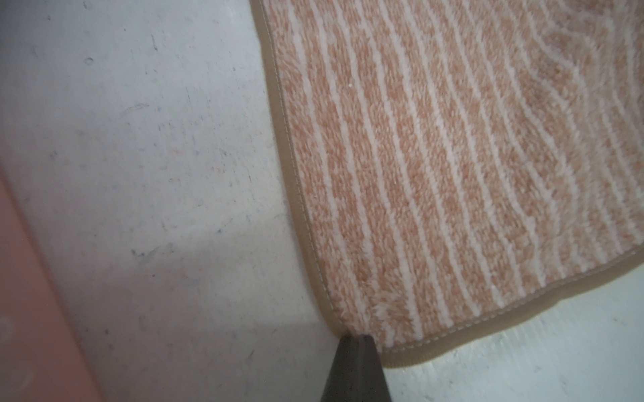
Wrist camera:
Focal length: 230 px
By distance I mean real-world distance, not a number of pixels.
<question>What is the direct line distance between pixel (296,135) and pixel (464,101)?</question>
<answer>approx. 86 mm</answer>
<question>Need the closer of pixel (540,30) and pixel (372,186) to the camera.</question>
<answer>pixel (372,186)</answer>
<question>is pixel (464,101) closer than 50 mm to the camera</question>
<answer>no</answer>
